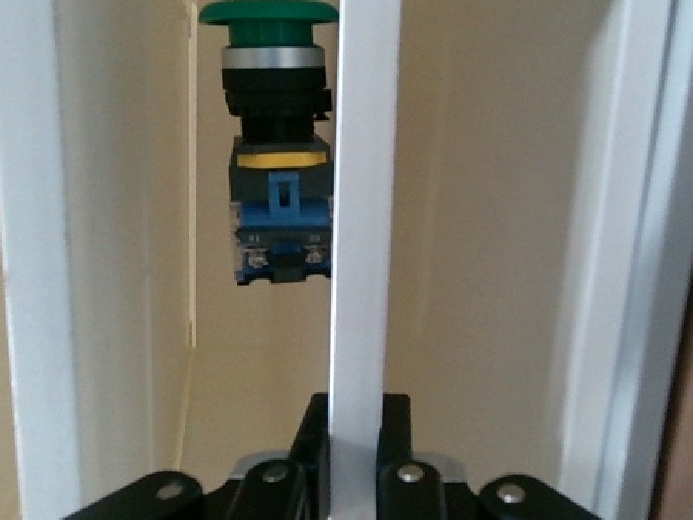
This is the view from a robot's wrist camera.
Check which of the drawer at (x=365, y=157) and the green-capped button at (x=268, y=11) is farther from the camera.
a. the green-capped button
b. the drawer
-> a. the green-capped button
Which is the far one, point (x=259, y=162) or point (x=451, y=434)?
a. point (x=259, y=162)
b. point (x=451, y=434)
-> b. point (x=451, y=434)
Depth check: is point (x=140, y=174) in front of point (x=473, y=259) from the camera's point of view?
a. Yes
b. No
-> a. Yes
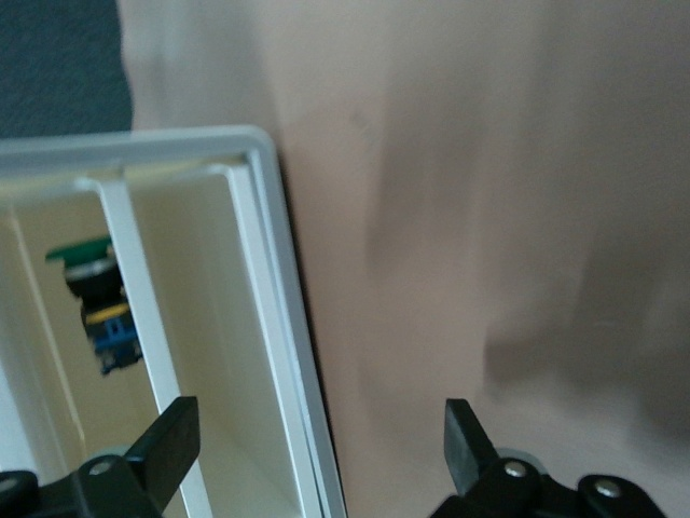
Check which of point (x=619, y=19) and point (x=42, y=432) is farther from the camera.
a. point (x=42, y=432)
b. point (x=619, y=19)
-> a. point (x=42, y=432)
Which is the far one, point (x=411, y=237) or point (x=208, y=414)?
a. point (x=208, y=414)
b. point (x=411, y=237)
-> a. point (x=208, y=414)
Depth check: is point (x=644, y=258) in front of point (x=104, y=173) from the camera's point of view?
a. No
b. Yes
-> b. Yes
